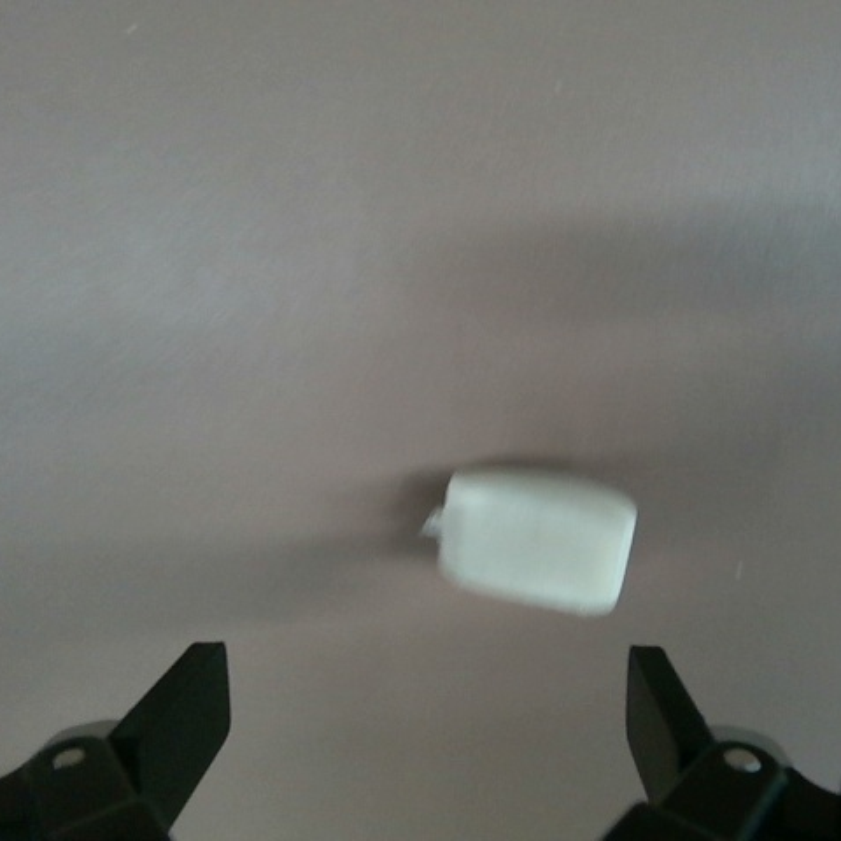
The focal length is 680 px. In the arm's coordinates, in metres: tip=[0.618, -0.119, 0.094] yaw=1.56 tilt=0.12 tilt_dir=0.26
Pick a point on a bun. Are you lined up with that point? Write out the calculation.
Bun: at (535, 538)
Spot straight below the gripper: (434, 546)
Offset right in the picture ≈ 0.033 m
Offset up in the picture ≈ 0.014 m
Picture right, in the arm's axes = (cos(yaw), sin(yaw)) = (cos(1.56), sin(1.56)) = (0.011, 1.000)
Picture up, in the arm's axes = (-sin(yaw), cos(yaw)) = (-1.000, 0.011)
Move = offset right * picture right + offset up * picture up = 0.033 * (0.011, 1.000) + 0.014 * (-1.000, 0.011) = (-0.014, 0.033) m
New position = tip + move = (0.618, -0.119) + (-0.014, 0.033) = (0.604, -0.086) m
Length of the move = sqrt((-0.014)^2 + 0.033^2) = 0.036 m
Lined up (within 0.02 m)? 0.036 >= 0.02, so no
